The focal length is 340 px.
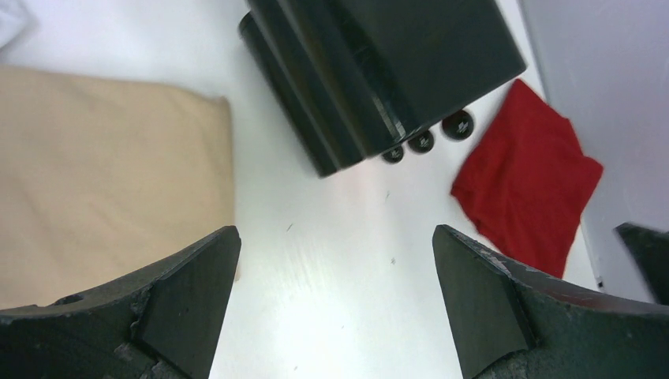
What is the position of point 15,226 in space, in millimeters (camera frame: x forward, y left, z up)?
(287, 276, -30)

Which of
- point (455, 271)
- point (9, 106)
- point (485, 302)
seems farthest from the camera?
point (9, 106)

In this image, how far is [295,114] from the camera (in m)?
0.38

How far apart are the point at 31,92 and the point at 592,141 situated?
2.634 ft

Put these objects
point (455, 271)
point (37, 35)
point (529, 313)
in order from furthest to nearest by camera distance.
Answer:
point (37, 35), point (455, 271), point (529, 313)

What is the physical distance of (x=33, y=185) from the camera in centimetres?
29.5

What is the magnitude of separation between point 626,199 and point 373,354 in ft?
1.74

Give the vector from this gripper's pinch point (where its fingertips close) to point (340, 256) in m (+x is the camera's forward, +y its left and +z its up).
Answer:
(0.270, -0.002, -0.062)

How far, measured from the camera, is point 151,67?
1.180 feet

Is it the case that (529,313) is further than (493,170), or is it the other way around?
(493,170)

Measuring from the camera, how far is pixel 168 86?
345 mm

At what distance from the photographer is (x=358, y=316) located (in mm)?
420

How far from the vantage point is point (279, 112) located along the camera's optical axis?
0.41m

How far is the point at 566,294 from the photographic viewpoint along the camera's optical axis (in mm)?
75

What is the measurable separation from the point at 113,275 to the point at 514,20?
27.34 inches

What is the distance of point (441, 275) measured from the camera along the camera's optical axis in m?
0.14

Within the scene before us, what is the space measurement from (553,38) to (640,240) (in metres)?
0.52

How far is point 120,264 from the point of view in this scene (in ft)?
1.03

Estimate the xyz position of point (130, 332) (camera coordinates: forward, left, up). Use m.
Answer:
(0.070, 0.044, -0.029)

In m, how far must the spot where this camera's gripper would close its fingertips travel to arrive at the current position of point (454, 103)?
0.18

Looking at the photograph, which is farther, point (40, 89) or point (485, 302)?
point (40, 89)

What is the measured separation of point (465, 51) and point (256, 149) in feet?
0.78

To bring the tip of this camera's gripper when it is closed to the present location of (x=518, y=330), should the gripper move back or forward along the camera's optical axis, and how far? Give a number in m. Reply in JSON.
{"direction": "back", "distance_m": 0.069}

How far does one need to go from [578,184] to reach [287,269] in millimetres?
499

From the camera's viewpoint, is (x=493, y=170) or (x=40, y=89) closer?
(x=40, y=89)

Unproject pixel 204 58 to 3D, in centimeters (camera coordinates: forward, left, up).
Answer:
(38.1, 15.2, 14.9)

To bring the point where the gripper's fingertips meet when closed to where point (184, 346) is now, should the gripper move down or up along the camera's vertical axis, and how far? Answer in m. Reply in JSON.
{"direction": "down", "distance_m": 0.025}
